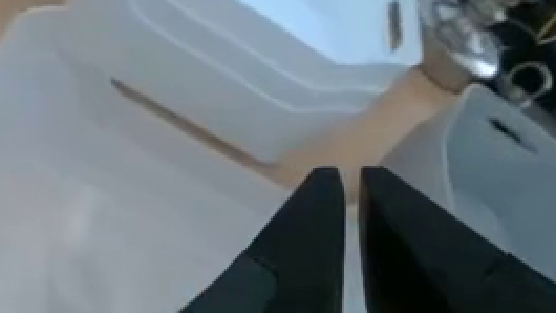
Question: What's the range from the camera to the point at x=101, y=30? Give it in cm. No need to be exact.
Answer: It's roughly 40 centimeters from the lens.

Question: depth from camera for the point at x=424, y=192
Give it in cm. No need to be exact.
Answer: About 40 centimeters from the camera.

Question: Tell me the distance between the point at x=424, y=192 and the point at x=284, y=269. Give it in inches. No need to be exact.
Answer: My estimate is 13 inches.

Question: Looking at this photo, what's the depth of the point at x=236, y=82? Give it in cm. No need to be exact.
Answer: Looks like 41 centimeters.

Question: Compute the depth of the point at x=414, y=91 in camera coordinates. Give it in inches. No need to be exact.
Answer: 26 inches, roughly.

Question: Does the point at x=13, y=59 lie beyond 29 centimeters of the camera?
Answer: Yep.

